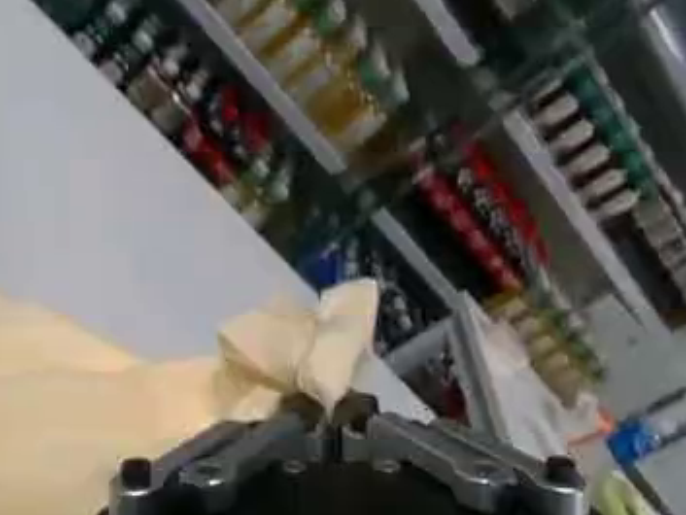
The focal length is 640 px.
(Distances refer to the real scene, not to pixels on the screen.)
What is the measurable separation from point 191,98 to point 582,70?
2.763 feet

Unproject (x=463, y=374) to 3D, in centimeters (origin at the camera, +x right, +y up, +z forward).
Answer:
(22.8, -22.3, 125.9)

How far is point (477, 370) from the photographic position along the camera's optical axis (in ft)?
4.031

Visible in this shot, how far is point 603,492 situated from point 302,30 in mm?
1023

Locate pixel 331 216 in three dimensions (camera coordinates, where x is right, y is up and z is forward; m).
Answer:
(-0.028, 0.089, 1.405)

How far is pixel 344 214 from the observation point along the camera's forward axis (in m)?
1.387

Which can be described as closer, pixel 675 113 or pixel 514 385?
pixel 514 385

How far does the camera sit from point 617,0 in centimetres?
118.2

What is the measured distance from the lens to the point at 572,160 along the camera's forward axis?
152.0 cm

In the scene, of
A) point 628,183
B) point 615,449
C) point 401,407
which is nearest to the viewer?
point 401,407

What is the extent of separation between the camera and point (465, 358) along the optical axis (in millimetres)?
1276

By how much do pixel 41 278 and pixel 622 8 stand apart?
3.885ft

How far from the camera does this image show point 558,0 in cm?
130.4

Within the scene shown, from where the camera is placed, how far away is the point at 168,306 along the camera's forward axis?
1.444 feet

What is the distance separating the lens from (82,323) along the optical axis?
0.358 metres

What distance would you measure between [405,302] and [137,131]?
1223 millimetres

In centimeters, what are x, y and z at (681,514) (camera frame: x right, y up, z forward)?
(148.8, -113.4, 297.5)

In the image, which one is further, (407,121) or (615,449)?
(407,121)

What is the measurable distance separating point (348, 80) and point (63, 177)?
39.51 inches

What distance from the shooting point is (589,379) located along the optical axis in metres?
1.799

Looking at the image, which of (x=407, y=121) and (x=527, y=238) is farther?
(x=527, y=238)

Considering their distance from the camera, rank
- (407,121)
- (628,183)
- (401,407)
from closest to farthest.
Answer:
1. (401,407)
2. (407,121)
3. (628,183)

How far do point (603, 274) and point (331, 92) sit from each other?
1122 millimetres
